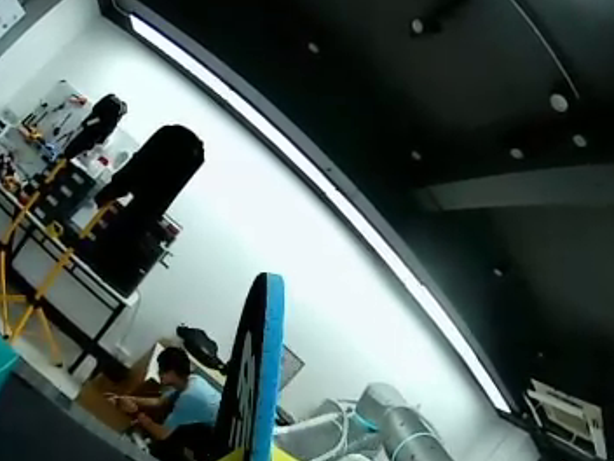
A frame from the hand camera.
what depth is the point at x=473, y=236 at
(in m) 3.55 metres
Work out whether the point at x=478, y=320 or the point at x=566, y=313 is the more distant one. The point at x=478, y=320
Would the point at x=473, y=266 be farther from the viewpoint than the point at x=187, y=309? Yes or no? Yes
